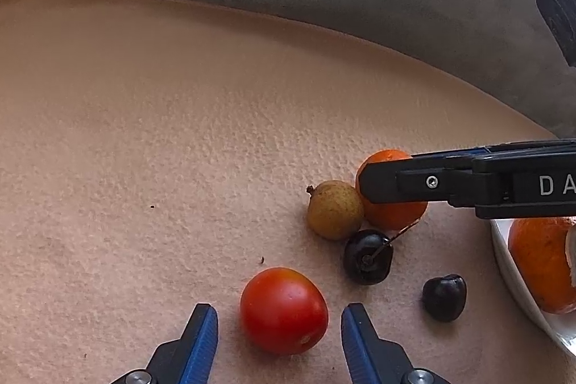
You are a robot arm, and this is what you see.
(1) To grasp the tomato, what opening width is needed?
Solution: 32 mm.
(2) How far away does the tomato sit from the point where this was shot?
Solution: 112 mm.
